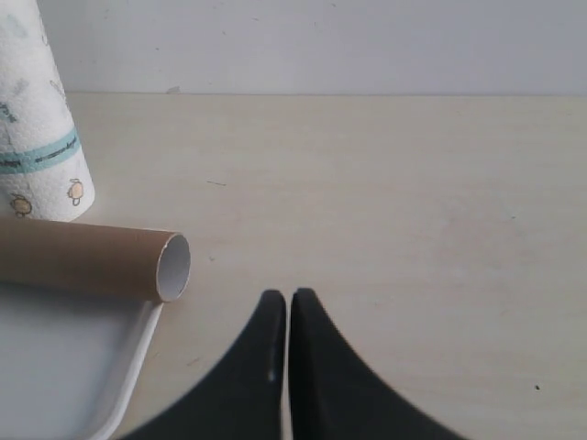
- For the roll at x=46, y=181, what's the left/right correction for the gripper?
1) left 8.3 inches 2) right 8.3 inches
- 1)
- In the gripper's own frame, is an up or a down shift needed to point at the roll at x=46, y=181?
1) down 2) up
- 1)
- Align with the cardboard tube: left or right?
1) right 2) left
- 2)
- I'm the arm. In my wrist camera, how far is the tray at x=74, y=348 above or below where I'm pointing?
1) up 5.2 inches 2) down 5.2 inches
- 2)
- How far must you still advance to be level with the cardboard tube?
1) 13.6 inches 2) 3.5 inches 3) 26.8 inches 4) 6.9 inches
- 4)
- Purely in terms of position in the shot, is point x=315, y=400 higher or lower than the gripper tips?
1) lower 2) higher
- 1)
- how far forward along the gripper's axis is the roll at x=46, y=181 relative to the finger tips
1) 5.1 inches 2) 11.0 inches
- 2)
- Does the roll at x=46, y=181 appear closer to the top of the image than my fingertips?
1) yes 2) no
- 1)
